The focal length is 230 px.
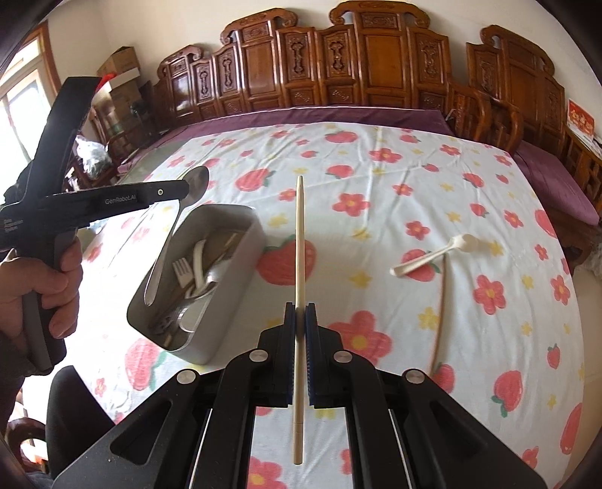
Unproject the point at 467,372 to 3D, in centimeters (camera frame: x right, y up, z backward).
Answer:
(17.3, -12.2, -16.9)

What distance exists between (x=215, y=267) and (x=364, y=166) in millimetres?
321

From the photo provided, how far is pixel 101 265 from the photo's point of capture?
1.244 feet

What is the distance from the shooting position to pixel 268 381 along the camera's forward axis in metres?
0.071

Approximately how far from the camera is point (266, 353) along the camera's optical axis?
8.1cm

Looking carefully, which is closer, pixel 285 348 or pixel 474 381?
pixel 285 348

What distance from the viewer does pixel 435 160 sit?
0.399m

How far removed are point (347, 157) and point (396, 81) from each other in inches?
33.83

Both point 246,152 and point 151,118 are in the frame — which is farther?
point 151,118

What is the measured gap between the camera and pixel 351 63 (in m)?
0.862

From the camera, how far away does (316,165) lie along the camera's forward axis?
0.437m

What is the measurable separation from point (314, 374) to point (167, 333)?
0.260m

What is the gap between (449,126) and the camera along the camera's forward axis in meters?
0.742

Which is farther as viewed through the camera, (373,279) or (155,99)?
(155,99)

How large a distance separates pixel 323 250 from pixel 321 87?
44.52 inches

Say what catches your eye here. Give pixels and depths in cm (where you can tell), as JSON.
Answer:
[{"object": "pale wooden chopstick", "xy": [299, 240]}, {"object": "long metal spoon", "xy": [195, 183], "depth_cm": 20.6}, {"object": "strawberry-print tablecloth", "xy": [376, 188], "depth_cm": 36.4}, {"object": "white plastic spoon", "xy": [436, 254], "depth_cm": 25.9}]

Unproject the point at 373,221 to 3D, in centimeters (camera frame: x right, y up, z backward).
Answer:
(10.5, 4.6, -31.8)

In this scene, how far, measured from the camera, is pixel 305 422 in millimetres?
177
